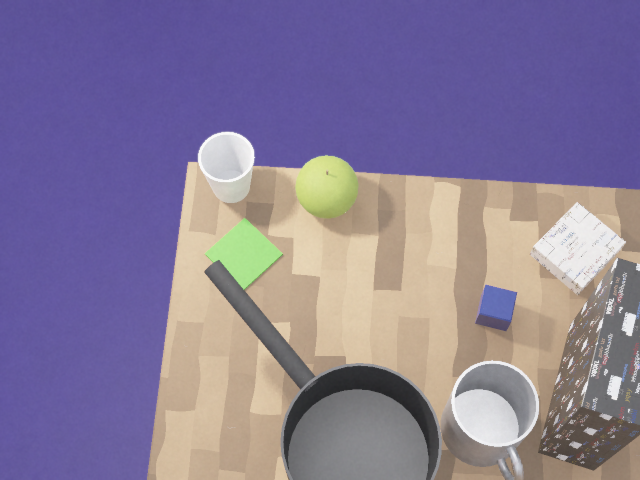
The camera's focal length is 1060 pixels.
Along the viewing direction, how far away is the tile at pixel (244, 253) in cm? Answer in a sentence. The tile at pixel (244, 253) is at a depth of 130 cm.
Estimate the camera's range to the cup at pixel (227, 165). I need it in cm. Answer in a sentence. From the lens, the cup at pixel (227, 165) is about 133 cm away.
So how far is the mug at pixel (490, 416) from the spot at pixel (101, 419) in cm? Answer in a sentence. The spot at pixel (101, 419) lies at a distance from the mug at pixel (490, 416) of about 109 cm.
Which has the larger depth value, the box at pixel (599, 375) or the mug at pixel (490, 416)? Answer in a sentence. In terms of distance to the camera, between the box at pixel (599, 375) and the mug at pixel (490, 416) the larger belongs to the mug.
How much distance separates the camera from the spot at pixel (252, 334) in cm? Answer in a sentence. Looking through the camera, the spot at pixel (252, 334) is about 126 cm away.
